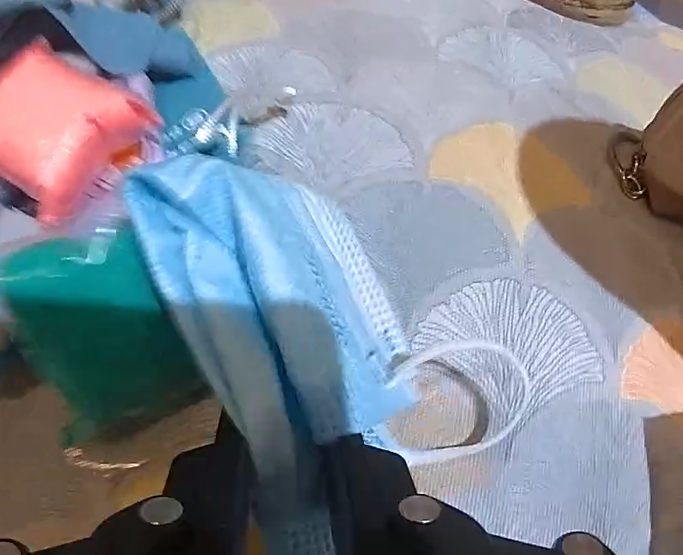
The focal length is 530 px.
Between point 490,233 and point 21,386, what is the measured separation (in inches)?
5.78

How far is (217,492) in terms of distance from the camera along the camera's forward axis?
3.18 inches

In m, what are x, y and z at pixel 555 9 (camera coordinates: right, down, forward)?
(0.114, -0.136, 0.234)

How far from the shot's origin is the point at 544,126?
18.5cm

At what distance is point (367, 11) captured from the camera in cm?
22.3

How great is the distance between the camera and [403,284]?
15.1 centimetres

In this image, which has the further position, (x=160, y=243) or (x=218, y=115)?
(x=218, y=115)

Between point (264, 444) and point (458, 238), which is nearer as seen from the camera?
point (264, 444)

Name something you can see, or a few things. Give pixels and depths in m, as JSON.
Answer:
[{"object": "green pack", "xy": [94, 342], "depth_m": 0.105}, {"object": "blue cloth", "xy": [266, 282], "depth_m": 0.104}]

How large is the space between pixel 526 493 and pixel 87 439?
0.372ft

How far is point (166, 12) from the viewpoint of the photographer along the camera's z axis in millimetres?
213

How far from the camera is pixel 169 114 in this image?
0.578ft

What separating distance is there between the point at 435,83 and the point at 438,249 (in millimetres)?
78

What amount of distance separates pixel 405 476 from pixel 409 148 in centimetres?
12.0

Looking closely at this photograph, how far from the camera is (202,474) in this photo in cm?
8.5

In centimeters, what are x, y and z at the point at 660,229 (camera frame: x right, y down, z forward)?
(11.3, -1.6, 16.2)

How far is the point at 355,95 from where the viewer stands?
0.192 metres

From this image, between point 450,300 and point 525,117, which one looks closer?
point 450,300
